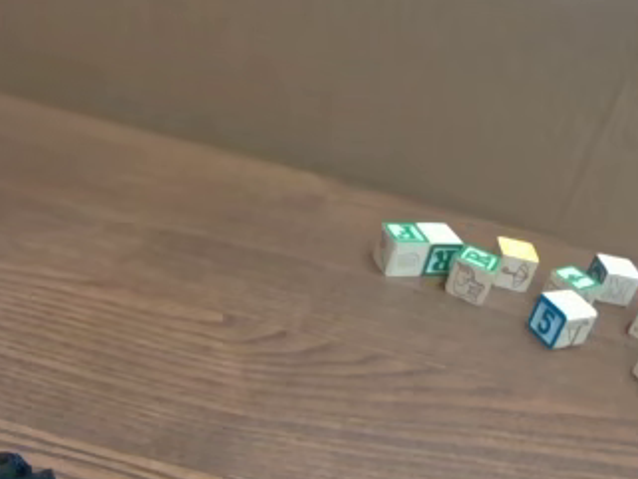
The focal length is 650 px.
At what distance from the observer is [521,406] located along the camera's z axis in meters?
0.384

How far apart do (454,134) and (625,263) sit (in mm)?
191

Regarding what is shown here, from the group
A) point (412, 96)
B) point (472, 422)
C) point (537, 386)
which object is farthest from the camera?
point (412, 96)

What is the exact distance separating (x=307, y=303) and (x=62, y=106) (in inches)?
14.87

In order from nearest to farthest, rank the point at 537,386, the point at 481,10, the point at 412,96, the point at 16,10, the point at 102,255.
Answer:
the point at 537,386
the point at 102,255
the point at 481,10
the point at 412,96
the point at 16,10

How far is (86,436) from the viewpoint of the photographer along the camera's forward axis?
0.992 ft

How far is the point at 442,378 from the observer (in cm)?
39.2

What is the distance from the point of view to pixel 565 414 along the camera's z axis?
387 mm

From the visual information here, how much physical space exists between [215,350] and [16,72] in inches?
17.33

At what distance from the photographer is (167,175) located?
0.559m

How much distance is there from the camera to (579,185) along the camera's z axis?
599 mm

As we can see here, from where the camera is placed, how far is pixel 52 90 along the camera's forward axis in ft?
2.173

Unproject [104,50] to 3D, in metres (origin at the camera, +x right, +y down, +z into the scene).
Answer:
(-0.205, -0.180, 0.635)

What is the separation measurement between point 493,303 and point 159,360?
0.256 metres

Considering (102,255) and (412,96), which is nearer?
(102,255)

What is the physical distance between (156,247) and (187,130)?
0.228 m

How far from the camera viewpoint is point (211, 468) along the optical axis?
30.0 centimetres

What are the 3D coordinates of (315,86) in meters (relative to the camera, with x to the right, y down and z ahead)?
(-0.003, -0.142, 0.609)

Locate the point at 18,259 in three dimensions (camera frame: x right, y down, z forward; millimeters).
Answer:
(-188, 13, 412)

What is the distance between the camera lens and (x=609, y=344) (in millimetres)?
468

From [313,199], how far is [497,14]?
22.4cm

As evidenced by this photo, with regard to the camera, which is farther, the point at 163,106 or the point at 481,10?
the point at 163,106
